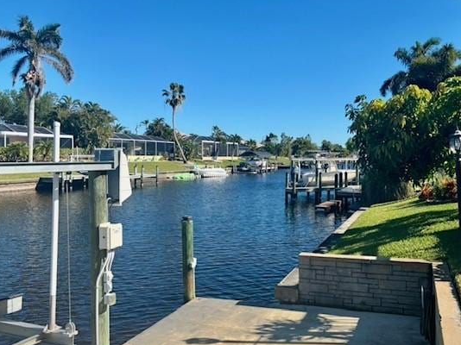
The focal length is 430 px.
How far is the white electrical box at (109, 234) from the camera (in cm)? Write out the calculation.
Opposite edges: (108, 221), (108, 250)
Real size ≈ 34.8 cm
Size in the image = 250 - 221 = 29 px
Distance = focal length * real size / size in the image = 430 * 34.8 / 29 = 516.0 cm
